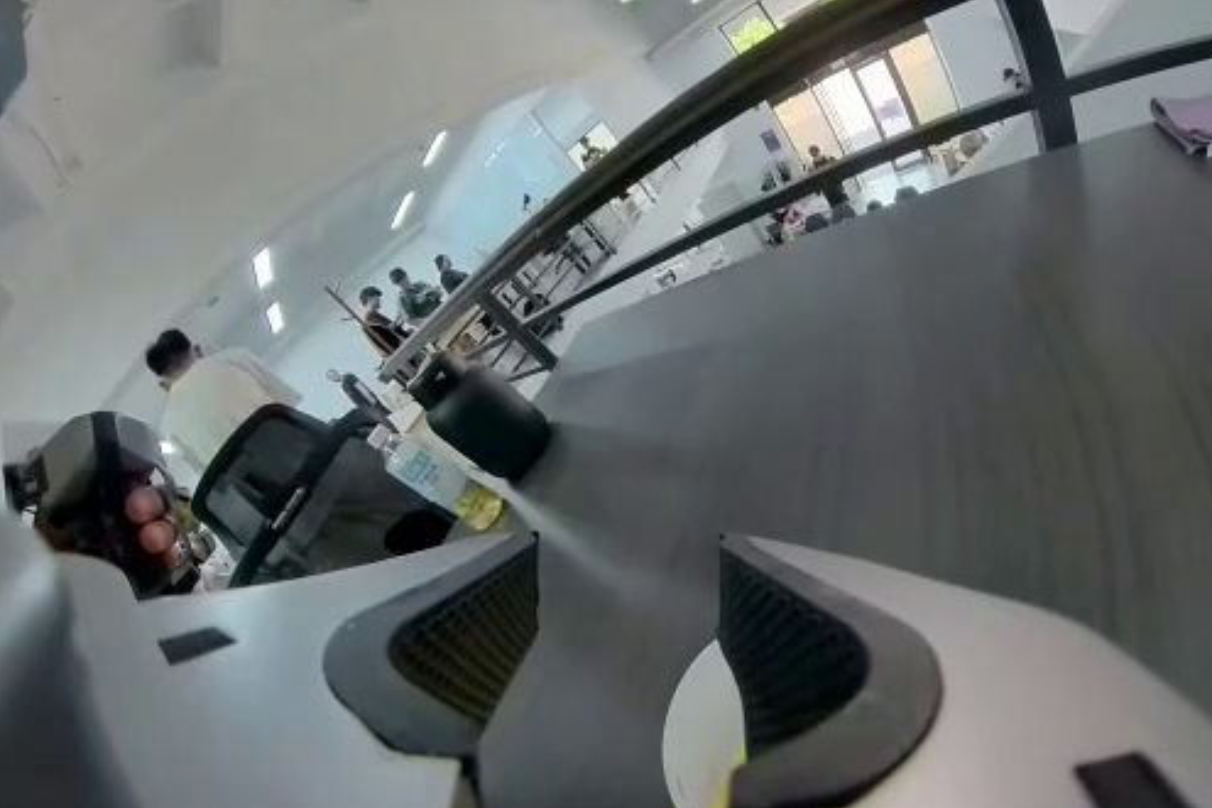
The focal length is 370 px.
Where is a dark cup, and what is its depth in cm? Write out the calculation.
Location: (481, 432)
Endpoints: (424, 369), (537, 460)
Span in the image = sqrt((537 - 424)^2 + (460 - 369)^2) = 145 px
True span: about 22.6 cm
Distance from the camera = focal length * true span / span in the image = 370 * 22.6 / 145 = 57.7 cm
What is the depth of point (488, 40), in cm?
296.9
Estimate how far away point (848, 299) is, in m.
0.400
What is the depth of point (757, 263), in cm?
58.8
